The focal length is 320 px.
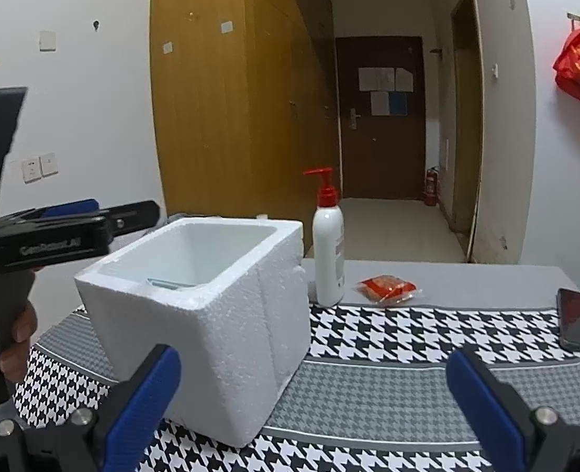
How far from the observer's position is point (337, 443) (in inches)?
9.81

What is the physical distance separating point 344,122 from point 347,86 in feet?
1.49

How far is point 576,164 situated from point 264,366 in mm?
1480

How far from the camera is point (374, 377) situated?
32.6 centimetres

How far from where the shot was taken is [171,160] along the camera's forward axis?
165.7 centimetres

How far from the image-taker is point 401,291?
452mm

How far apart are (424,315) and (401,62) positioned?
374.6 cm

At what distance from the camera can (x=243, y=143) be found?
150.4 cm

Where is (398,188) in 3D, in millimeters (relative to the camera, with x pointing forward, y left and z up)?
(3820, -1338, 606)

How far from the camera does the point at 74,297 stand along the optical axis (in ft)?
3.77

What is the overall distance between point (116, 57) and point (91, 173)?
0.60 m

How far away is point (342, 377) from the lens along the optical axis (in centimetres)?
33.3

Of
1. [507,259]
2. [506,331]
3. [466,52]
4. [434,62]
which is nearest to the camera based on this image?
[506,331]

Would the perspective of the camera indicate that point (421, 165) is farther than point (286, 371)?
Yes

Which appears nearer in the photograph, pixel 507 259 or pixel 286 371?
pixel 286 371

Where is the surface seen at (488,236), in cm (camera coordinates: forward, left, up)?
(166.8, -118.9, 1.2)

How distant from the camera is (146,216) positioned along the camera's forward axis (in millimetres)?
197

